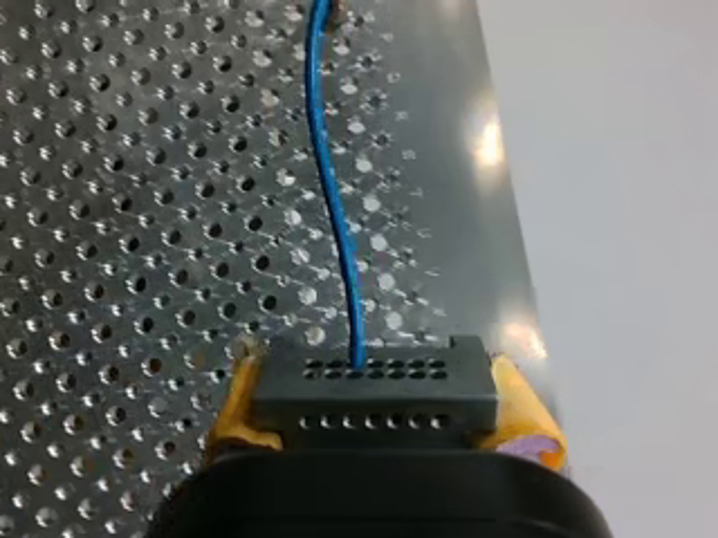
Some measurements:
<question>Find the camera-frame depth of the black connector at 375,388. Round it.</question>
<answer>11 centimeters</answer>
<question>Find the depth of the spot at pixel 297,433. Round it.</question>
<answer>11 centimeters</answer>
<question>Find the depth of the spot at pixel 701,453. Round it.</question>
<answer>34 centimeters</answer>
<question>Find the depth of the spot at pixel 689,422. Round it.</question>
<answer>34 centimeters</answer>
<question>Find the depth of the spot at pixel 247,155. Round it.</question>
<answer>34 centimeters</answer>
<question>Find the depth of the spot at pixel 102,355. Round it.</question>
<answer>32 centimeters</answer>
